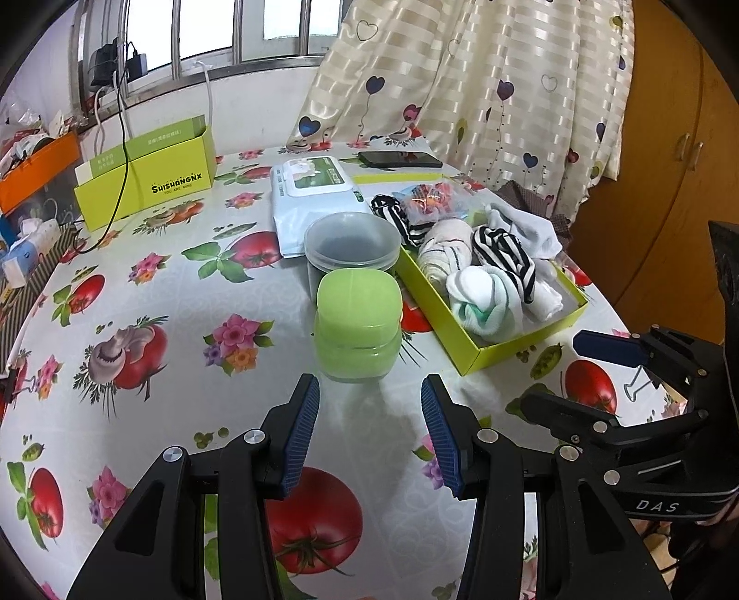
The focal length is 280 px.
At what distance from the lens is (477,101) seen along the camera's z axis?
1.535 feet

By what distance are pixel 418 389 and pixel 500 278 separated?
9.4 cm

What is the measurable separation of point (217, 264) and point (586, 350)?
31.0 centimetres

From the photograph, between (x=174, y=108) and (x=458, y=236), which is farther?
(x=174, y=108)

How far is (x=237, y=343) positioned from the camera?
0.622 ft

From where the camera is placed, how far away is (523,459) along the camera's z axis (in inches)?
2.65

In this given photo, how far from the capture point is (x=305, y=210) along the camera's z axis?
0.221 m

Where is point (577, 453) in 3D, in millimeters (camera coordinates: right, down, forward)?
(63, 43, 60)

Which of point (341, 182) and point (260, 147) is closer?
point (341, 182)

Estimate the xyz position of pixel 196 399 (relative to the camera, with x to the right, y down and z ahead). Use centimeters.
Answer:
(-11.2, 5.8, 15.6)

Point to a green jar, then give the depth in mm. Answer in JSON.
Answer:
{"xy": [355, 319], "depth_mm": 139}

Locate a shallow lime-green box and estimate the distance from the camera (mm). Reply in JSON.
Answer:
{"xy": [467, 344], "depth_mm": 170}

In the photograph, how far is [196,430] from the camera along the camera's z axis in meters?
0.142

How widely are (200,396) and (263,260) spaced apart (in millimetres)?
141

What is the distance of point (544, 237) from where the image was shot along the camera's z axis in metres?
0.210

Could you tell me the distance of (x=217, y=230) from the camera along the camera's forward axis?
0.946 feet

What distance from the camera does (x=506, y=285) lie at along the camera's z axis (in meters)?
0.175

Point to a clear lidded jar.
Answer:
(350, 244)

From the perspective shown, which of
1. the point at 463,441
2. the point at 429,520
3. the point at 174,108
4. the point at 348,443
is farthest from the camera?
the point at 174,108

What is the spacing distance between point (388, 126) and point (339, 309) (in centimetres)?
55.6
